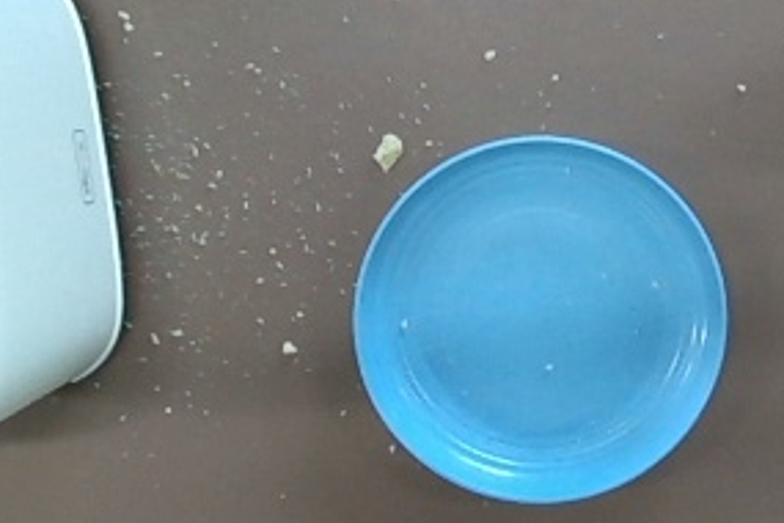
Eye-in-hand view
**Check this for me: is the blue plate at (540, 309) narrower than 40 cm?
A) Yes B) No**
A)

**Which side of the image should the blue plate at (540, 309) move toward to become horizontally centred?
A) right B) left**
B)

